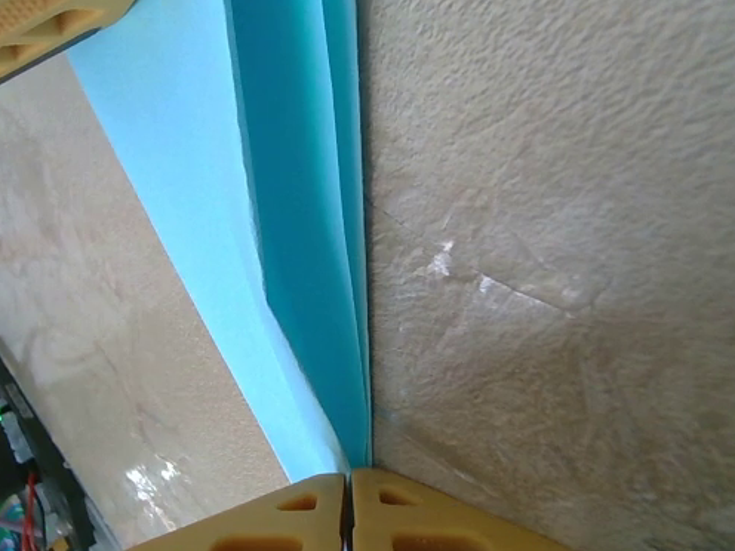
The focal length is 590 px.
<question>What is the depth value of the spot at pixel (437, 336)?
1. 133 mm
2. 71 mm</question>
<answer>2. 71 mm</answer>
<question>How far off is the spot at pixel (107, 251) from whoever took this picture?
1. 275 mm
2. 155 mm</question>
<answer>2. 155 mm</answer>
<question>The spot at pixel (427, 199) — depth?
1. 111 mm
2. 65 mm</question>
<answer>2. 65 mm</answer>
